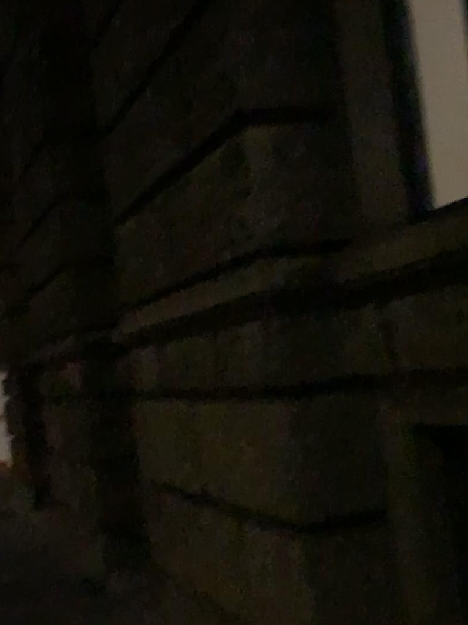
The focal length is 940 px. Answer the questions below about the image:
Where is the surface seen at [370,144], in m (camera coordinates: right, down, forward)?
(0.51, -0.63, 3.58)

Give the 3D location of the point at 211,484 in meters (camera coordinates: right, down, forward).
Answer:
(-0.10, 0.77, 4.23)

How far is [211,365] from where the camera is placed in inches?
158

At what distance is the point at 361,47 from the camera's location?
3603 mm

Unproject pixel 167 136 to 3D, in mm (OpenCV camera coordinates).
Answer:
(-303, -805, 4313)

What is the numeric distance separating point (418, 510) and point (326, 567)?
0.41 m

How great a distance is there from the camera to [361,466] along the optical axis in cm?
348

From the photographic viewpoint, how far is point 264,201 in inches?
140

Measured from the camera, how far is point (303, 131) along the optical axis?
354cm

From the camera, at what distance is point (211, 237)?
397cm

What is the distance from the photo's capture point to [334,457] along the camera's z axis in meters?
3.42

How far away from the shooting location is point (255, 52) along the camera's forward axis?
3480 mm

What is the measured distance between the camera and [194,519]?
4.56 metres
